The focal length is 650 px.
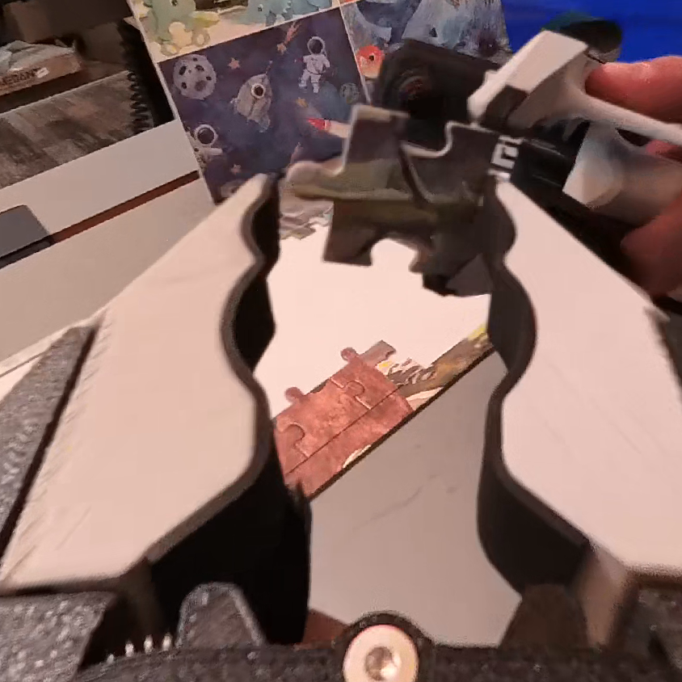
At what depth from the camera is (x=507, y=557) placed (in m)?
0.080

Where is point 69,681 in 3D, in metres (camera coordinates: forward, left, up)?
(0.060, 0.022, -0.027)

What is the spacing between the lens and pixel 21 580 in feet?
0.223

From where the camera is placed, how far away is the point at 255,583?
0.237 meters

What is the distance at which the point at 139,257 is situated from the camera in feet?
1.508

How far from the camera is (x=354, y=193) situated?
128mm

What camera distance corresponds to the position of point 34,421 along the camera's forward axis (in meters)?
0.082

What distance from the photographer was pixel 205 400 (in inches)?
3.27

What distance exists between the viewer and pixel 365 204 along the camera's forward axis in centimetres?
12.9

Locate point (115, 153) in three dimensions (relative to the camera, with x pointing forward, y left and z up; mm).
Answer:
(638, 220, 191)

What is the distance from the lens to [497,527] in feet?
0.261
